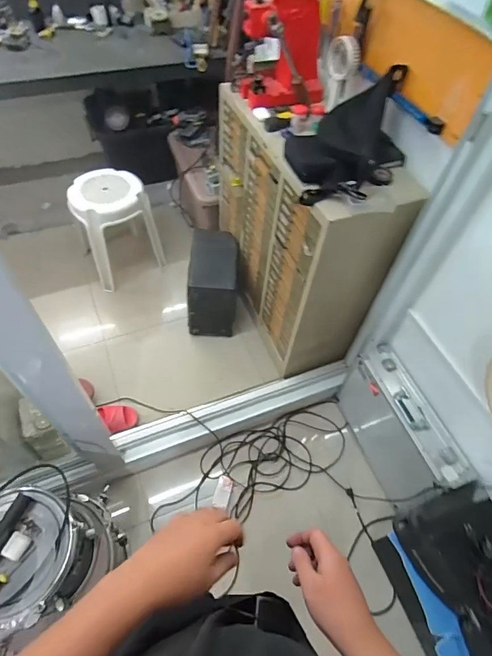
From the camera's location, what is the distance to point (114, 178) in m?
1.76

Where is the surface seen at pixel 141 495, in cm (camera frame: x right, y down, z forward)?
(-39.4, 63.1, 147.3)

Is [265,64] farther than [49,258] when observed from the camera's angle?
No

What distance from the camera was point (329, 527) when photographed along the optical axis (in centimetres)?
146.1

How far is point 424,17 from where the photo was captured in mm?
1025

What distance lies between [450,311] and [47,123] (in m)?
2.25

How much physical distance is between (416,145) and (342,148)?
246 millimetres

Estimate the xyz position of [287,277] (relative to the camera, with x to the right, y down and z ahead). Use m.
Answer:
(0.144, -0.178, 1.367)

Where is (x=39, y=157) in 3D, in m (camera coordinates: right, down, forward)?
(-1.194, -0.988, 2.258)

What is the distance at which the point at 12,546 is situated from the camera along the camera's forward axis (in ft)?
2.87

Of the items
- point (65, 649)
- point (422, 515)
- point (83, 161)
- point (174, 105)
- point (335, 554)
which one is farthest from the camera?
point (83, 161)

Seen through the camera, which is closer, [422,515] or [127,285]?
[422,515]

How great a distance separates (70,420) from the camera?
1083mm

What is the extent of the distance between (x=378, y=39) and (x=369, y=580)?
1.73 metres

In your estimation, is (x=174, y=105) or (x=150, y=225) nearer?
(x=150, y=225)

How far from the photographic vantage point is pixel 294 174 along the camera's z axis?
111.5 cm

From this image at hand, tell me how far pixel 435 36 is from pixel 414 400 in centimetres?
106.6

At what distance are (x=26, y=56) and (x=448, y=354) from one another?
205.8 centimetres

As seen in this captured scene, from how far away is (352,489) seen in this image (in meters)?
1.52

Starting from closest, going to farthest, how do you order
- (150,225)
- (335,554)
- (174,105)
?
(335,554) < (150,225) < (174,105)

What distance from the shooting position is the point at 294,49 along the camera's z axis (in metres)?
1.30

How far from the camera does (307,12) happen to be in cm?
122.4

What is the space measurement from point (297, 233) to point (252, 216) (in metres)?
0.36
